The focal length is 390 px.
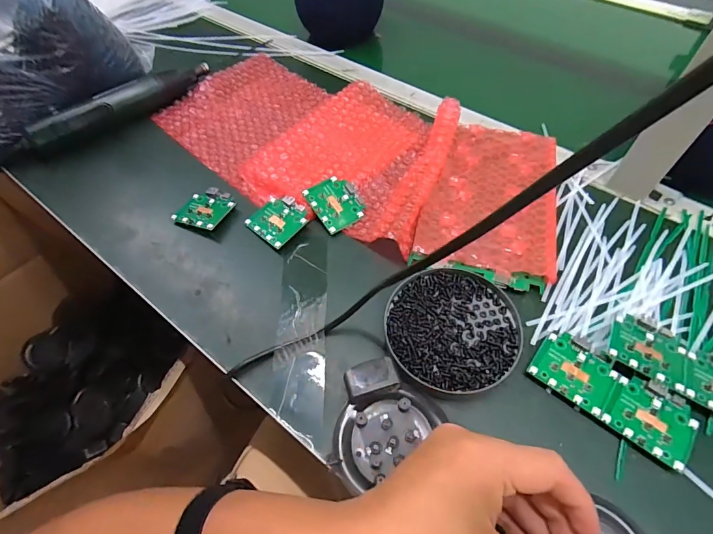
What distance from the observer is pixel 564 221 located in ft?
1.345

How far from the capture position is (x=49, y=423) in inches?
33.35

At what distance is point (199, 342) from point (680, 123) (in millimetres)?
479

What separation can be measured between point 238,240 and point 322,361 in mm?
162

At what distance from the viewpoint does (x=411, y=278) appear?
36.1 centimetres

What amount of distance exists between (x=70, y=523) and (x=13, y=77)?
482mm

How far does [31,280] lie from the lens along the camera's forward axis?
2.710ft

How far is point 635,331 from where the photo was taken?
33.1 centimetres

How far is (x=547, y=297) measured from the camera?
1.192 feet

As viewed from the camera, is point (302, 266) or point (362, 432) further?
point (302, 266)

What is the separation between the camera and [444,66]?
0.732 m

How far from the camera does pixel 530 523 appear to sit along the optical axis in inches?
9.01

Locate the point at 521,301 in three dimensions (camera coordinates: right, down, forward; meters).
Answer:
(0.153, 0.032, 0.363)

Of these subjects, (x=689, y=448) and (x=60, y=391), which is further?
(x=60, y=391)

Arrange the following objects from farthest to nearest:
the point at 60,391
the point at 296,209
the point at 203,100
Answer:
the point at 60,391, the point at 203,100, the point at 296,209

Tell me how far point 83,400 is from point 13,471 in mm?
167

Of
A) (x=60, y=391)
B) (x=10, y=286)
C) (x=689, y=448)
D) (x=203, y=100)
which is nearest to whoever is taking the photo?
(x=689, y=448)

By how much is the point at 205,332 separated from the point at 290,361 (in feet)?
0.283

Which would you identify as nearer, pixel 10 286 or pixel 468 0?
pixel 468 0

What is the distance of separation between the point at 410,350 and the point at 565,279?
17.2 centimetres

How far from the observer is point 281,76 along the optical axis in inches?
22.38

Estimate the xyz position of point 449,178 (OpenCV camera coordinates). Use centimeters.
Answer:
(10.2, -9.7, 42.9)

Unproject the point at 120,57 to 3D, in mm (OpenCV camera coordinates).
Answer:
(-317, -282, 528)
